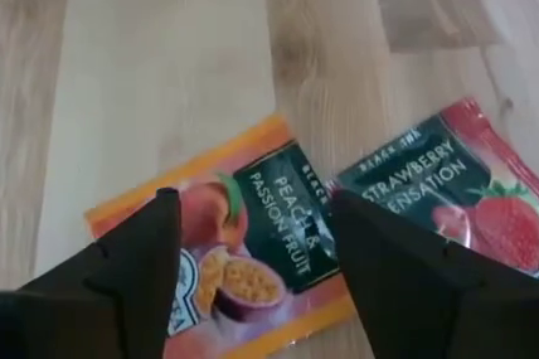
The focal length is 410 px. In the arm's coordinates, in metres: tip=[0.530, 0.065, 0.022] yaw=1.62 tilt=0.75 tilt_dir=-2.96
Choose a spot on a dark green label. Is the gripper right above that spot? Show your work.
Dark green label: pixel (287, 239)
Spot straight below the gripper: (260, 221)
Error right in the picture ≈ 0.009 m
Error up in the picture ≈ -0.006 m
Picture right, in the arm's axes = (cos(yaw), sin(yaw)) = (cos(1.62), sin(1.62)) = (-0.049, 0.999)
Picture up, in the arm's axes = (-sin(yaw), cos(yaw)) = (-0.999, -0.049)
Move = error right × picture right + error up × picture up = 0.009 × (-0.049, 0.999) + (-0.006) × (-0.999, -0.049) = (0.006, 0.009) m
Goal = tip + move = (0.530, 0.065) + (0.006, 0.009) = (0.536, 0.074) m
Length of the move = √(0.006² + 0.009²) = 0.011 m
Lined up (within 0.02 m)? 0.011 < 0.02, so yes
